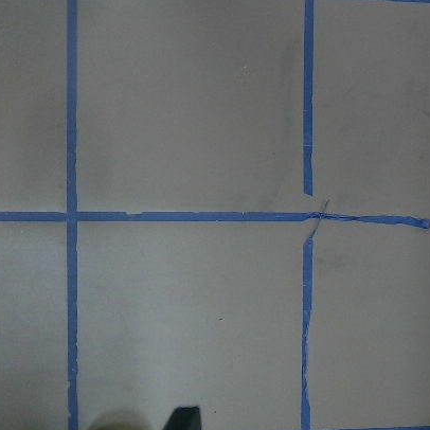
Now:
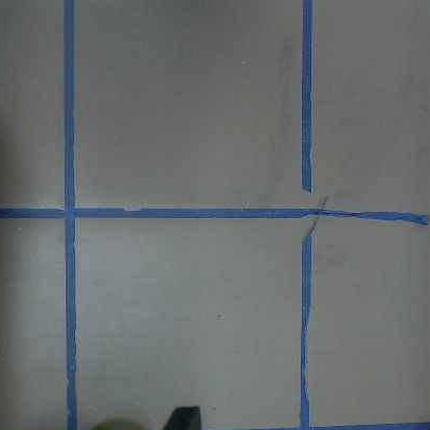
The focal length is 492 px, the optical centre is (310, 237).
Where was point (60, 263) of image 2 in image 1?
[62, 266]
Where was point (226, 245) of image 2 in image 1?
[227, 248]
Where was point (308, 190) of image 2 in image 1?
[310, 193]
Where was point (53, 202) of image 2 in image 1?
[55, 206]
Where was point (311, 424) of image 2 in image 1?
[313, 427]
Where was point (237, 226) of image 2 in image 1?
[239, 229]
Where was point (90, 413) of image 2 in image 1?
[91, 416]
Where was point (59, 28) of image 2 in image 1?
[62, 32]
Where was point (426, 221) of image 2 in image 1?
[427, 225]
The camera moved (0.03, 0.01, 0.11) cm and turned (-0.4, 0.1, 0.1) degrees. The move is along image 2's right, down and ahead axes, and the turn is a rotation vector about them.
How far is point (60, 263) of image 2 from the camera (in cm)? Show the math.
Same point in image 1: (62, 266)
Lens distortion: small
Corrected for the turn = (62, 266) rotated by (0.4, -0.1, -0.1) degrees = (61, 263)
Shift in x = 61 - 60 = 1 px, too small to triangulate
Estimated depth ≈ 50.5 cm
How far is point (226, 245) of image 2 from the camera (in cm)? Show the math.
Same point in image 1: (227, 248)
Lens distortion: small
Corrected for the turn = (227, 248) rotated by (0.4, -0.1, -0.1) degrees = (226, 245)
Shift in x = 226 - 226 = 0 px, too small to triangulate
Estimated depth ≈ 52.1 cm
